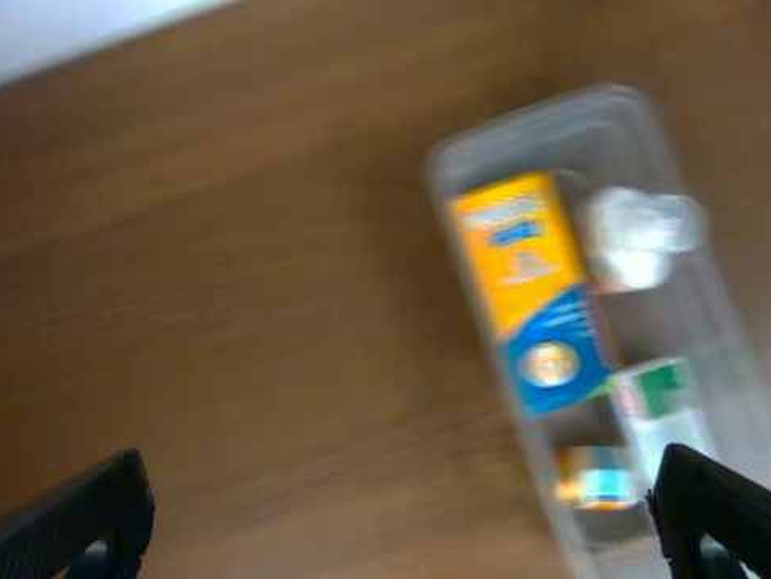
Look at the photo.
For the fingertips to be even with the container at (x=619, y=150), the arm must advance 34.6 cm.
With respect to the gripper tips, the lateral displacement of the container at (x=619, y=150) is 16.7 cm to the right.
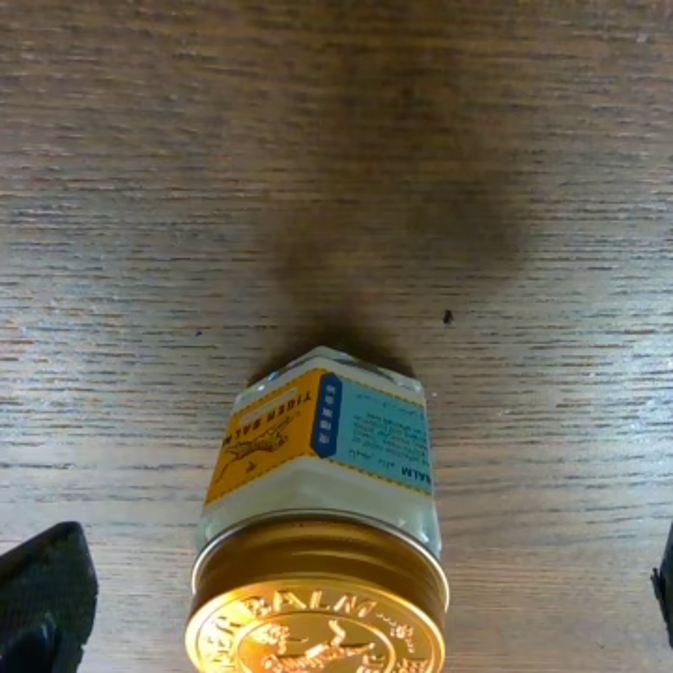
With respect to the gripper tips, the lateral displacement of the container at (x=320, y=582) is 0.7 cm to the left.
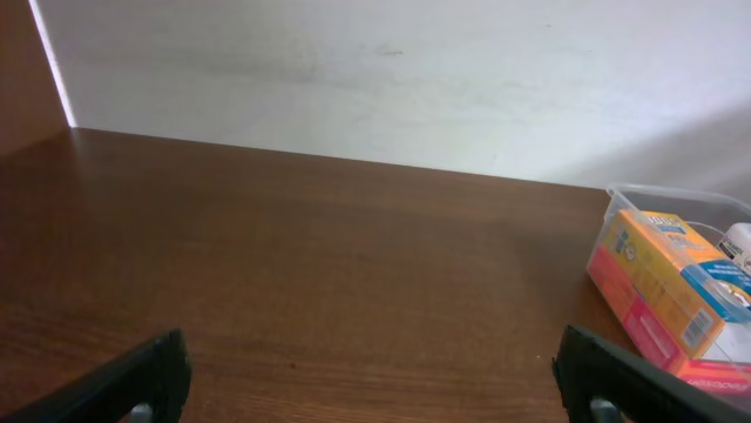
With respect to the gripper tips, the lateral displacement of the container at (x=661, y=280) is 23.4 cm to the right.
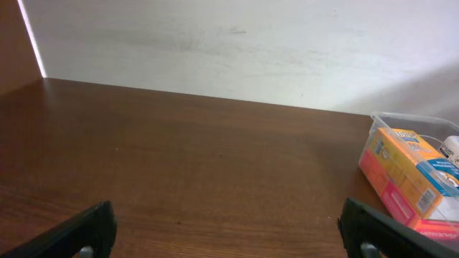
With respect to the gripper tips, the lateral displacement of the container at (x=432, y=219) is 24.2 cm to the right.
